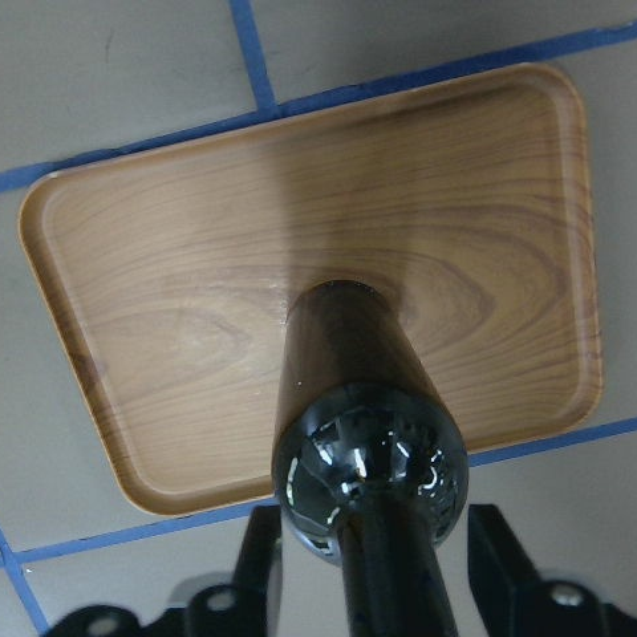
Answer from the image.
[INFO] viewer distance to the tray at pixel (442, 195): 13.6 inches
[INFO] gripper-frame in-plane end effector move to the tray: right by 2.0 inches, then up by 4.2 inches
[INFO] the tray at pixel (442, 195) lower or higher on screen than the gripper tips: higher
